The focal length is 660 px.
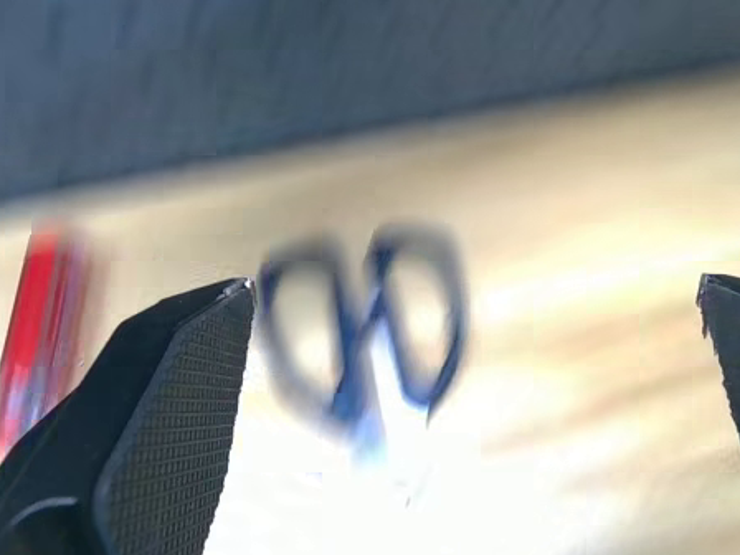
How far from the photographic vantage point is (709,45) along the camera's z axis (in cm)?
29.4

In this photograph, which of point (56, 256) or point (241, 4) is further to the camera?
point (56, 256)

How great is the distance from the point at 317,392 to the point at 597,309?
0.363ft

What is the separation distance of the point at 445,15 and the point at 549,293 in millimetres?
116

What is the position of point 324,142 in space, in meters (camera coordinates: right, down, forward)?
(-0.020, -0.060, 0.290)

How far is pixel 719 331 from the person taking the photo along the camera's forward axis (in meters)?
0.094

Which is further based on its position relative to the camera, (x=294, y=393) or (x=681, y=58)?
(x=681, y=58)

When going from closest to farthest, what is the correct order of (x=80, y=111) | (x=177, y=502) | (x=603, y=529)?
(x=177, y=502) < (x=603, y=529) < (x=80, y=111)

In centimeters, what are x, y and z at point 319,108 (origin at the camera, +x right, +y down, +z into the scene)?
(-2.1, -7.3, 28.1)

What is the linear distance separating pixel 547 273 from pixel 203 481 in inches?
7.77

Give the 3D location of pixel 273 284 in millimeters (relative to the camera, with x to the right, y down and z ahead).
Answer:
(-37, 3, 258)

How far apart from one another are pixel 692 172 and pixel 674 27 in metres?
0.067

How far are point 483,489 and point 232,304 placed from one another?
0.153m

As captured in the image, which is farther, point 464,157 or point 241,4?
point 464,157

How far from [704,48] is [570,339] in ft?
0.547

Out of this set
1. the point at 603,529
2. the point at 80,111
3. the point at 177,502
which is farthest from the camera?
the point at 80,111

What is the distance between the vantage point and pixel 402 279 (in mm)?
257

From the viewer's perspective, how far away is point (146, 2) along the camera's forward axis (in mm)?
220

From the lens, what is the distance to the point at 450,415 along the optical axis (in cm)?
23.2

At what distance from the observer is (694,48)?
0.960ft

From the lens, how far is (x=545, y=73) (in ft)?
0.946

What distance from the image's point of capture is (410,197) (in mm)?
274

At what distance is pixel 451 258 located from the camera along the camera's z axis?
0.260m
